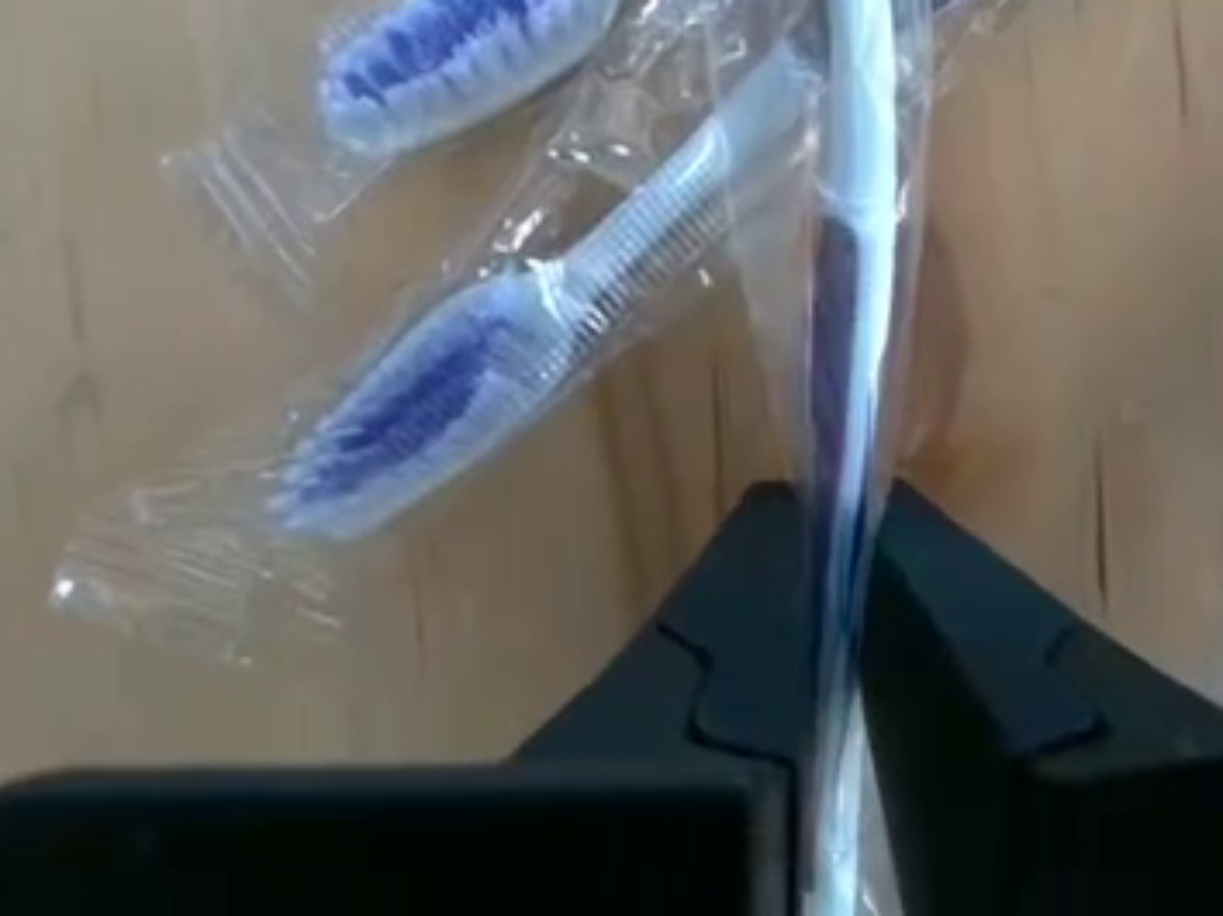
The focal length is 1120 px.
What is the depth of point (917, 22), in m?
0.106
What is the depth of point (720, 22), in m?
0.106
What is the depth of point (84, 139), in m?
0.112
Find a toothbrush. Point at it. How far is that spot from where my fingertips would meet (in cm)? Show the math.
Where the fingertips would meet: pixel (841, 517), depth ~ 10.9 cm
Toothbrush: pixel (471, 375), depth ~ 11.0 cm
Ahead = object depth - fingertip depth = 11.0 - 10.9 = 0.1 cm
Right of the fingertips ~ -3.6 cm
Down from the fingertips ~ -1.4 cm
Distance = sqrt(ahead**2 + right**2 + down**2) = sqrt(0.1**2 + (-3.6)**2 + (-1.4)**2) = 3.9 cm
